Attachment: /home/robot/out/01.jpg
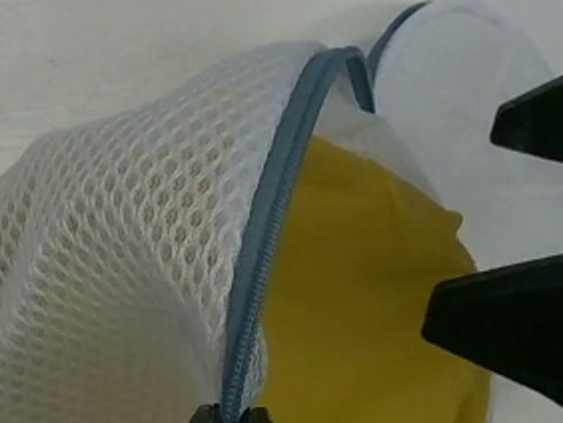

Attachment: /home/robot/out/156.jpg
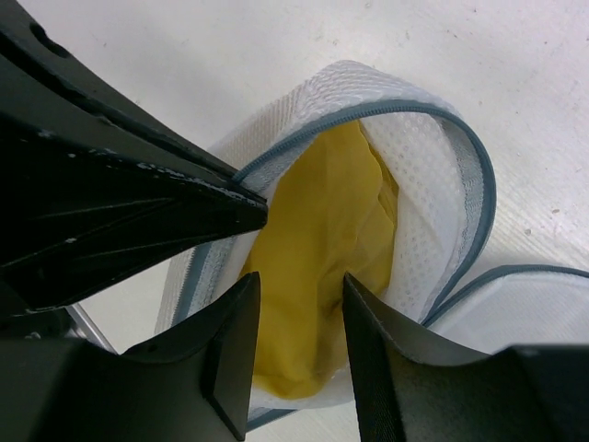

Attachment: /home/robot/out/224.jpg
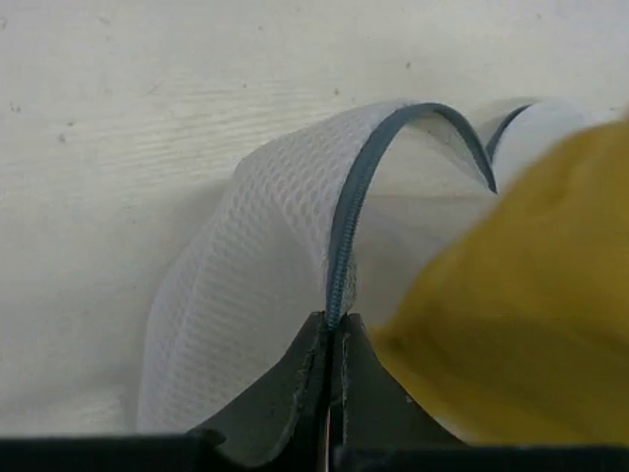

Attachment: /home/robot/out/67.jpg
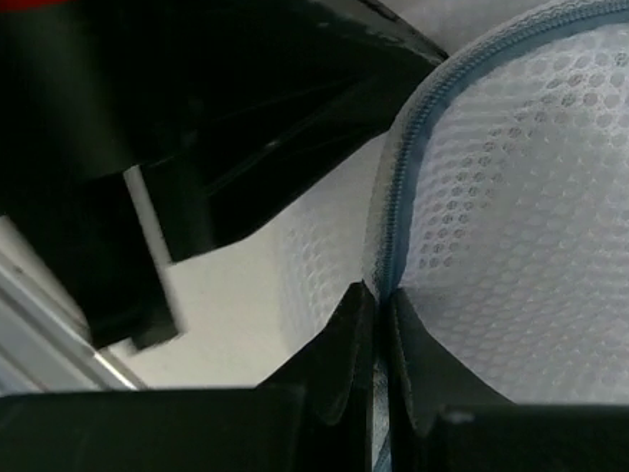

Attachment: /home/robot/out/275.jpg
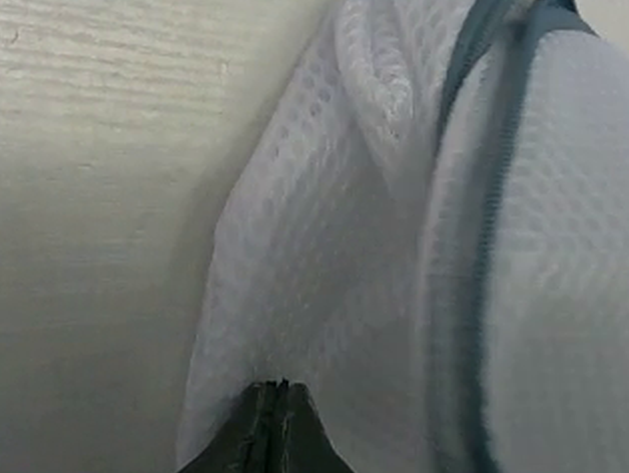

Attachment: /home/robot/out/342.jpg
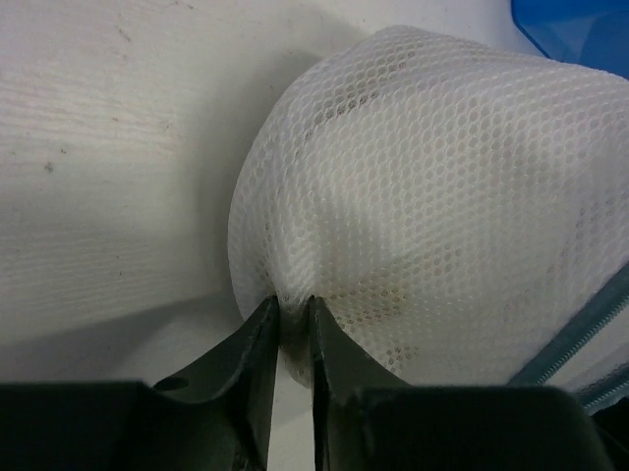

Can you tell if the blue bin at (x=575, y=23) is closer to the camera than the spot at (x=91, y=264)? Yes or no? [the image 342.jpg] No.
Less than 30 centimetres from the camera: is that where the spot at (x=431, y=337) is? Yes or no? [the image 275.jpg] Yes.
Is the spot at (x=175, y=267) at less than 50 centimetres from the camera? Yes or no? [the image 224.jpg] Yes.
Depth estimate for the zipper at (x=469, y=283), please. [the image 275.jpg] About 16.3 centimetres.
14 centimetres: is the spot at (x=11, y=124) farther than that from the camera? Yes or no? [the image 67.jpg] No.
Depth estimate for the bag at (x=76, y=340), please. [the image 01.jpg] About 15.3 centimetres.
